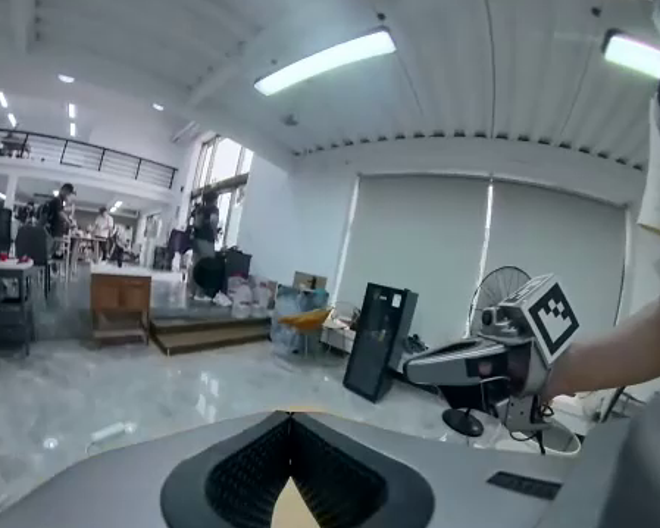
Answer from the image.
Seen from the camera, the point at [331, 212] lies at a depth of 331 centimetres.
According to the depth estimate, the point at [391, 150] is 286 centimetres from the camera.
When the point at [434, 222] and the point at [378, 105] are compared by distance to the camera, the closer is the point at [378, 105].
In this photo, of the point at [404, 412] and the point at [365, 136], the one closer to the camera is the point at [404, 412].
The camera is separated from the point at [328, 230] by 331 centimetres.
